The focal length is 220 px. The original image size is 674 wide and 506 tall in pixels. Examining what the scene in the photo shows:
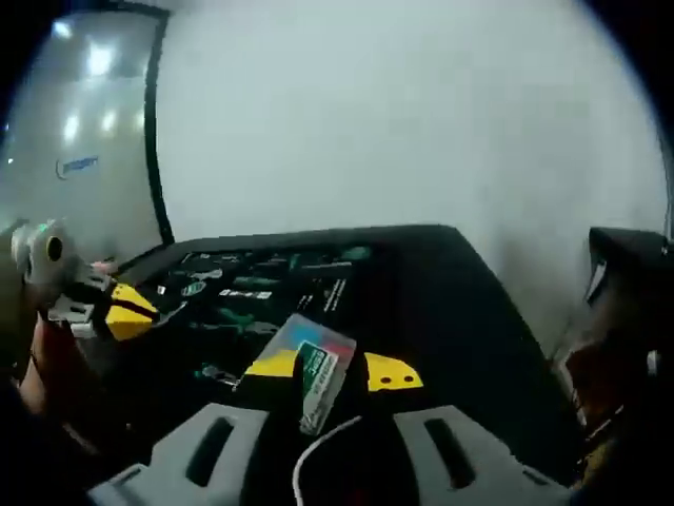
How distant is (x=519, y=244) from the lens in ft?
1.838

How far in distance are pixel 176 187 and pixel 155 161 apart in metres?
0.226

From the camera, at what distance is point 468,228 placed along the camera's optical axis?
0.602 m

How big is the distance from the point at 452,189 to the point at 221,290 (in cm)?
63.6

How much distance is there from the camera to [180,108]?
654mm

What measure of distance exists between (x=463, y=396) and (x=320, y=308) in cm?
19.2

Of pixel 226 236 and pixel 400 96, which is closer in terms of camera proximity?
pixel 400 96

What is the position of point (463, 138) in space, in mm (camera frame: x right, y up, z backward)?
(370, 324, -500)

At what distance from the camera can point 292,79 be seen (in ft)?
1.791

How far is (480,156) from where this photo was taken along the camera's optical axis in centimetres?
50.4

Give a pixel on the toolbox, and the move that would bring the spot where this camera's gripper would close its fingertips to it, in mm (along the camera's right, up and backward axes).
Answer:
(263, 285), offset (-127, 1, -219)

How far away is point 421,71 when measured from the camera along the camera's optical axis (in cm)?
44.9

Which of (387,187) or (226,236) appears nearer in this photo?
(387,187)

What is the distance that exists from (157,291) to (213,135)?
0.627m

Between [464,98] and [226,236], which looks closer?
[464,98]

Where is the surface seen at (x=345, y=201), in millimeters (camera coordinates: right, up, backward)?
(34, 153, -671)

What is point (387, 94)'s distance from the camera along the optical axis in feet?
1.673

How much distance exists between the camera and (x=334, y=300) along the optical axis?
0.925ft

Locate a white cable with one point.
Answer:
[301,461]

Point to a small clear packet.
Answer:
(316, 371)
